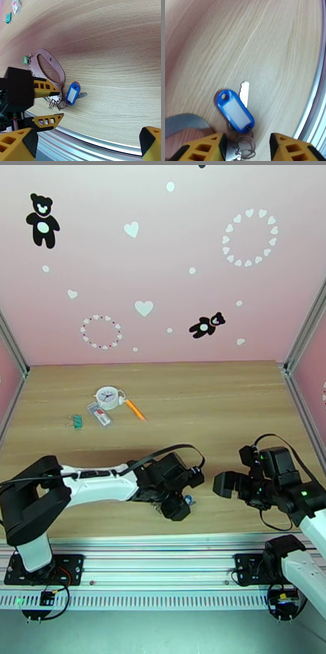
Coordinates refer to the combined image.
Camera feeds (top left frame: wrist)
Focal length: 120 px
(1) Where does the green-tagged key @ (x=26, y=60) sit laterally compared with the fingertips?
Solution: 17.9 centimetres left.
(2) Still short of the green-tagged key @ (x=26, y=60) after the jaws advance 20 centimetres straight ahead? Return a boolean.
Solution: True
